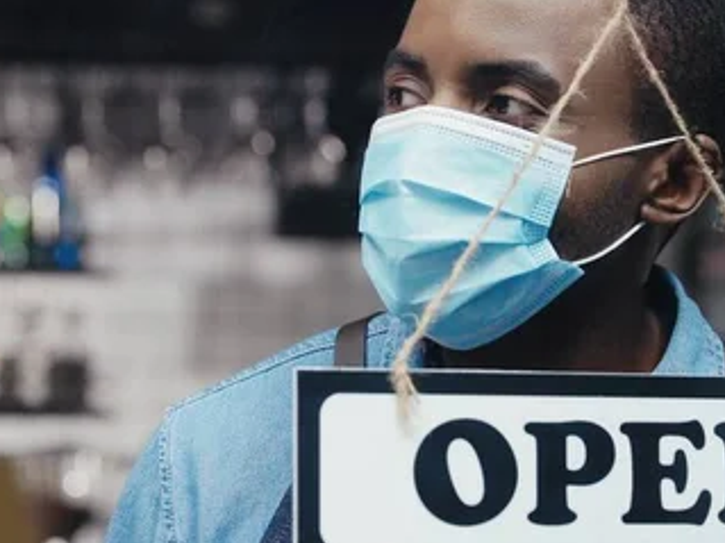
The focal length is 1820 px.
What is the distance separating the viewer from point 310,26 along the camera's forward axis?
276 cm

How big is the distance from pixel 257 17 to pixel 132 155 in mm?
1933

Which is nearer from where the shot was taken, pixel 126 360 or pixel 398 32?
pixel 398 32

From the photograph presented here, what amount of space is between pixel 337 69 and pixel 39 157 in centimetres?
280

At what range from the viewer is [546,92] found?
1.21 meters

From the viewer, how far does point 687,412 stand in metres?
1.13

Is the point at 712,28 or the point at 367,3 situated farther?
the point at 367,3

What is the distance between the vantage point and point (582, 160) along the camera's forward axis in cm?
121

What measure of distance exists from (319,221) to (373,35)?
10.3ft

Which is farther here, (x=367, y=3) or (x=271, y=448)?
(x=367, y=3)

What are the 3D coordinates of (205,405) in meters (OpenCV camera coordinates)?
(-0.12, 0.10, 1.39)

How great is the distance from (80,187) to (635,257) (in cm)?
431

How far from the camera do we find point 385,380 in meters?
1.08

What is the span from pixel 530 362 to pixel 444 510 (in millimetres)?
206

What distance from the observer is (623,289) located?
131cm

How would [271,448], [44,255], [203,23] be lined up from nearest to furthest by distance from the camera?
[271,448]
[203,23]
[44,255]

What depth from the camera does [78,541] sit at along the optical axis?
4271mm

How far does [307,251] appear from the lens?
217 inches

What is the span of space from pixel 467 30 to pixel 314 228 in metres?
3.99

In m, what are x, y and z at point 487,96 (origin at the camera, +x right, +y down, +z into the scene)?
(0.08, -0.12, 1.20)

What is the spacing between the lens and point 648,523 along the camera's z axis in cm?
112

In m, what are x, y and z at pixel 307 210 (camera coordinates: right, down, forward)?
(-0.15, -0.17, 5.13)

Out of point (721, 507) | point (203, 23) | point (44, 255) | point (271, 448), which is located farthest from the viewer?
point (44, 255)
